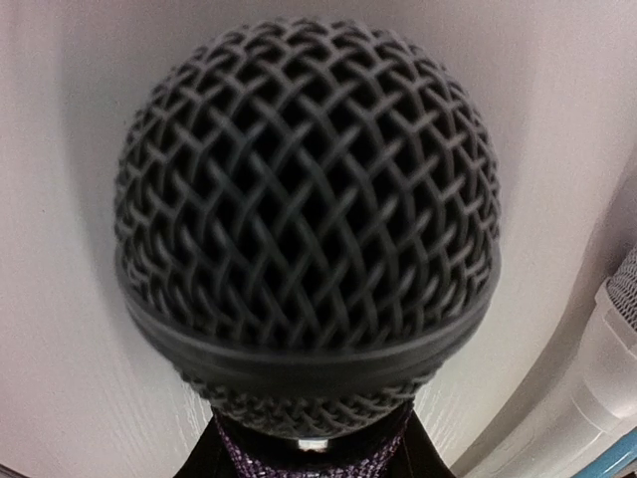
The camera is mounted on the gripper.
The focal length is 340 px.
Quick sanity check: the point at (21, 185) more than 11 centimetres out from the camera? No
